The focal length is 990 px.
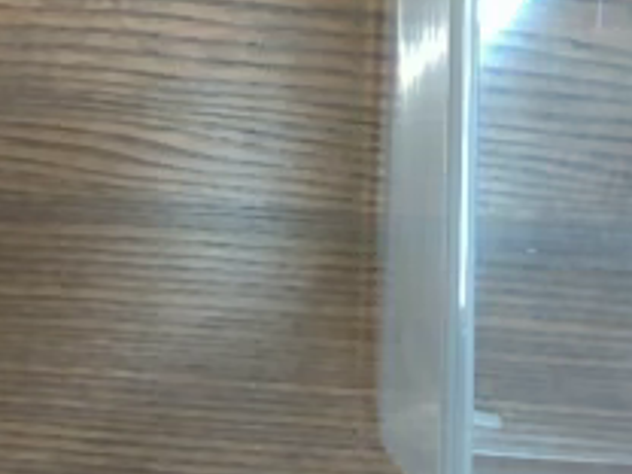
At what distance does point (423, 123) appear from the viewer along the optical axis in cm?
29.3

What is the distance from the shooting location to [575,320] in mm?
304

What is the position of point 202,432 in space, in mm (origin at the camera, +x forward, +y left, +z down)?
(285, 33, 55)

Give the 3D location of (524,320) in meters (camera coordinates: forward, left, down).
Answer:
(0.301, -0.058, 0.023)

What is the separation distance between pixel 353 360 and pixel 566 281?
0.066 m

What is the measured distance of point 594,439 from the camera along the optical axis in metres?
0.306

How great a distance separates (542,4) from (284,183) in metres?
0.094

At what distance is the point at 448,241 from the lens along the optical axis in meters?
0.202

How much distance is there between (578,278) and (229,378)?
0.106 metres

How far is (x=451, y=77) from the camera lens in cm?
19.9

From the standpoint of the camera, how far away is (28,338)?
275 millimetres

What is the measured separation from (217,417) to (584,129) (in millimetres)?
136

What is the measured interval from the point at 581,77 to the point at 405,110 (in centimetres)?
5.4

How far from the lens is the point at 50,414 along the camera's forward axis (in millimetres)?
277

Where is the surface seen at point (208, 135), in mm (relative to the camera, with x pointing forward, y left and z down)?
(282, 32, -29)

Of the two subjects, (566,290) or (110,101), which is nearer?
(110,101)

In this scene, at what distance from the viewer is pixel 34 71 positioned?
272 millimetres

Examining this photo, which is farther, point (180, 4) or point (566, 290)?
point (566, 290)

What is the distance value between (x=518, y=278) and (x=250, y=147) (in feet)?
0.283

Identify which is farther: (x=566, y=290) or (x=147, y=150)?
(x=566, y=290)

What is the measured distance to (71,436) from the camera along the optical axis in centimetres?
27.8
